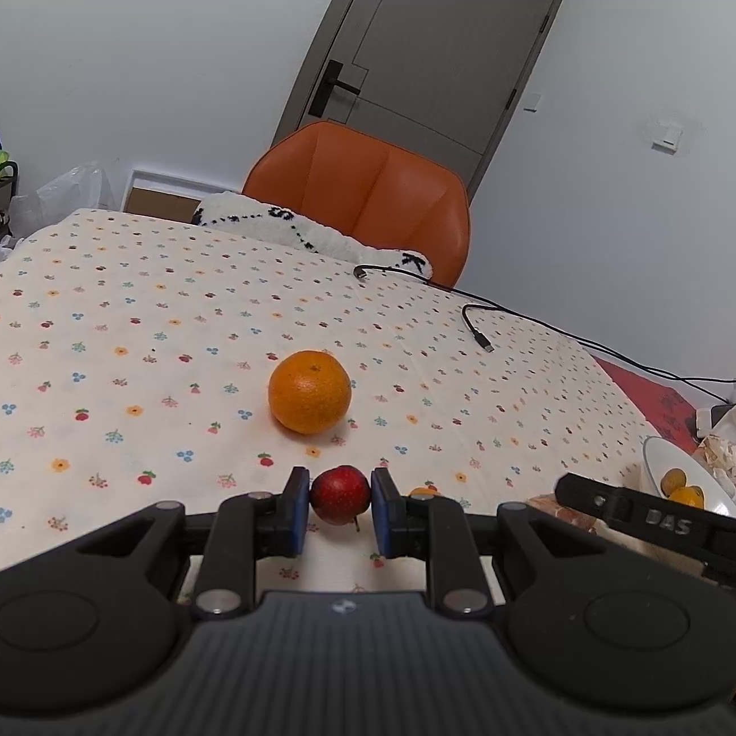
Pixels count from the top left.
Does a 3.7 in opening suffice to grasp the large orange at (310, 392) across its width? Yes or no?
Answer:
yes
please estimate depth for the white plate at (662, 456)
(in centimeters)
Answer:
About 31.4 cm from the camera.
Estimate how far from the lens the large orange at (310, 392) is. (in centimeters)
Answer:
It's about 19.8 cm away.
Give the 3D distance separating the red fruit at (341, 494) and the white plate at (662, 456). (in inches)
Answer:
It comes to 14.0 in.
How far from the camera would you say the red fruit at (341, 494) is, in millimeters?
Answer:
138 mm, roughly.
